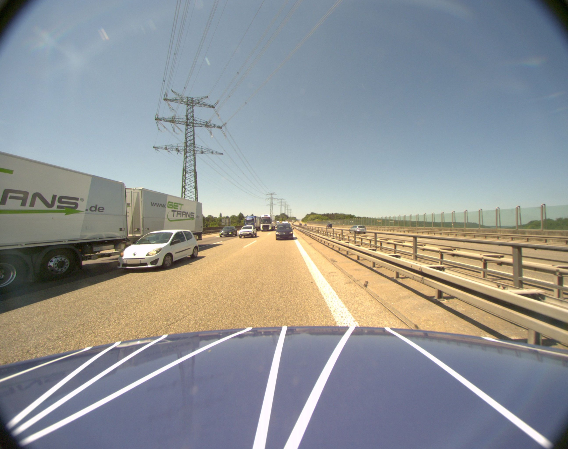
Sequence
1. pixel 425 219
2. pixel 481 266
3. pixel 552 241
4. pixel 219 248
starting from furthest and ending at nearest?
pixel 425 219
pixel 552 241
pixel 219 248
pixel 481 266

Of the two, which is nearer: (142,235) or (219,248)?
(142,235)

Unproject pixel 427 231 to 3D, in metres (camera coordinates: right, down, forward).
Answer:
(23.19, 0.85, 32.53)

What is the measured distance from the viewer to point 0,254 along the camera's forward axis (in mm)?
5046

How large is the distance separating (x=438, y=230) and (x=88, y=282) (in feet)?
130

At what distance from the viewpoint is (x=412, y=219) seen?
127 feet

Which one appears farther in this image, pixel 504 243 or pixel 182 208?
pixel 504 243

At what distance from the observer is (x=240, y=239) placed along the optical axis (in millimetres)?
23802

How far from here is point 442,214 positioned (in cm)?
3094

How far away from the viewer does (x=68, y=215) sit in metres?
6.63

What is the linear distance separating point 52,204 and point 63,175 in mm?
1029

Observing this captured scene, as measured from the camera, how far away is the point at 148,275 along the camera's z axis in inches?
283

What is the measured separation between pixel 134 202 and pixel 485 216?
3499cm

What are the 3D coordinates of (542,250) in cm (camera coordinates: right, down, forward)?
(1855, 168, 1440)

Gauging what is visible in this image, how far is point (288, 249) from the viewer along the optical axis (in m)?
13.3

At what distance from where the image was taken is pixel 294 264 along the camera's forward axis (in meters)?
8.42

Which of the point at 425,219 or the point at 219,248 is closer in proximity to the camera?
the point at 219,248

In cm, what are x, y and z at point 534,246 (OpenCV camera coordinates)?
(2091, 168, 1671)

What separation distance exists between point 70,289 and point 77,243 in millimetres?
1896

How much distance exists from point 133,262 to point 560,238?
29919 millimetres

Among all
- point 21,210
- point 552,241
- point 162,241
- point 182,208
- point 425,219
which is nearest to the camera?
point 21,210

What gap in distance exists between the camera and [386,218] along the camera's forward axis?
48899 millimetres

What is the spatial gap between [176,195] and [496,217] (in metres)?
32.9
